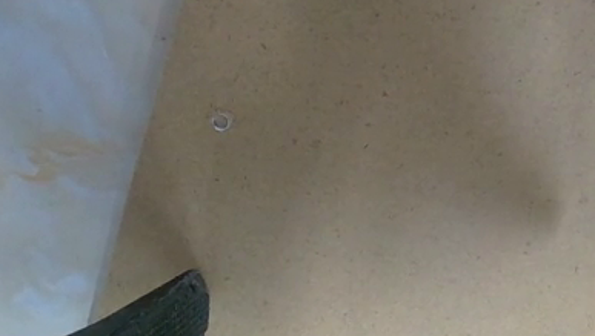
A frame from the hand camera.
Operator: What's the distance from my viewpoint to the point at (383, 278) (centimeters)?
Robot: 15.5 centimeters
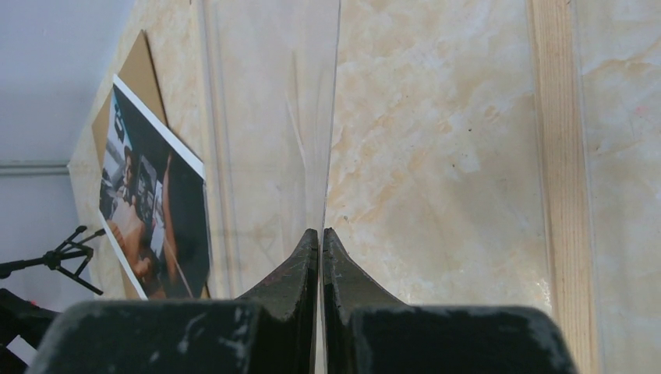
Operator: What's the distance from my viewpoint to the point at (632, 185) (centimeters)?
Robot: 15.7 centimeters
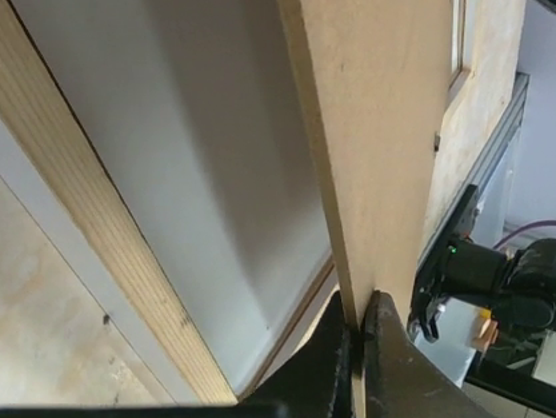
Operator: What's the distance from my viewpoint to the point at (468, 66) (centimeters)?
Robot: 48.1 centimeters
